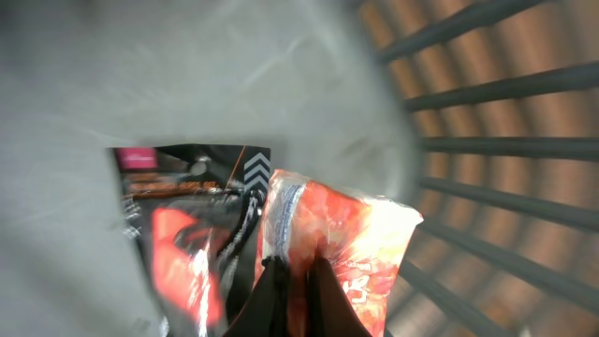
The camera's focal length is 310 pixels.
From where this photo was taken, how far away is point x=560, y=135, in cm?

12.2 centimetres

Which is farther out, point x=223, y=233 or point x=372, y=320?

Point x=223, y=233

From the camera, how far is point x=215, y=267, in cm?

16.1 centimetres

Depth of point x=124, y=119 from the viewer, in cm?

15.8 centimetres

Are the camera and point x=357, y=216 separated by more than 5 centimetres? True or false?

True

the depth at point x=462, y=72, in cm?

14.1 centimetres

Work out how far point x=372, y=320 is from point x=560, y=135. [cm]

10.5 centimetres

